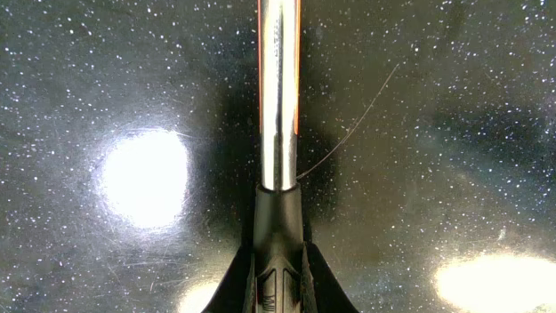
How far is it from the spot at pixel 7,177 over to the black rubber grip at 278,251?
A: 5.9 cm
B: 13.7 cm
C: 9.0 cm
Answer: C
How far is the black rubber grip at 278,251 from me, looking through this camera?
A: 9.0 cm
B: 4.8 cm
Answer: A
camera distance: the spot at pixel 7,177 less than the spot at pixel 235,304?
A: Yes
B: No
Answer: B
What depth does the camera see the spot at pixel 35,42 at?
A: 4.8 cm
B: 22.3 cm
C: 8.0 cm
D: 13.4 cm
Answer: C
What's the depth to the spot at pixel 203,212?
A: 18.3 cm
B: 10.0 cm
C: 33.5 cm
D: 61.4 cm
Answer: B
What depth would a depth sensor at the camera report for the spot at pixel 8,222?
A: 9.7 cm
B: 4.8 cm
Answer: A
Based on this photo, what's the distance between the spot at pixel 235,304 and the spot at pixel 35,42?
A: 15.4 cm
B: 8.9 cm
C: 5.1 cm
D: 26.9 cm
Answer: B
